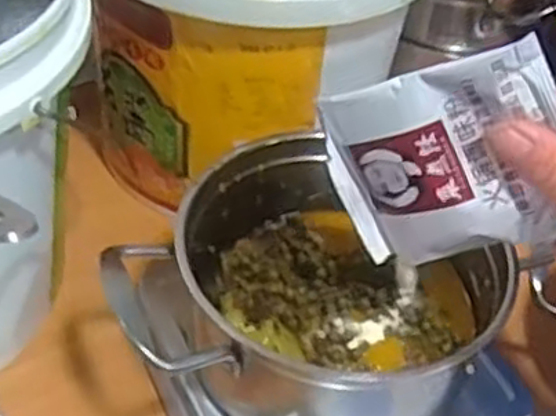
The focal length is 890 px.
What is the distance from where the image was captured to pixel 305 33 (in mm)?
452

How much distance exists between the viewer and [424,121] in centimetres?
33.4

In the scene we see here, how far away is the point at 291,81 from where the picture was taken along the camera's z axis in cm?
47.0

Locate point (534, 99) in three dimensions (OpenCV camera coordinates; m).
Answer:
(0.093, -0.040, 0.319)

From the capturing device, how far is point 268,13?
44.1 centimetres

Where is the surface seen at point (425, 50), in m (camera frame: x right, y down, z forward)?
(0.104, -0.112, 0.618)

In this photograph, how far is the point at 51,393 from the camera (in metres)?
0.461

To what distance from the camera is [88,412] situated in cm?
45.6

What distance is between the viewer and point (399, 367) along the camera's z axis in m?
0.402

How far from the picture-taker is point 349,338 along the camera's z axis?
398mm

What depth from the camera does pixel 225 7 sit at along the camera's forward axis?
0.439 m
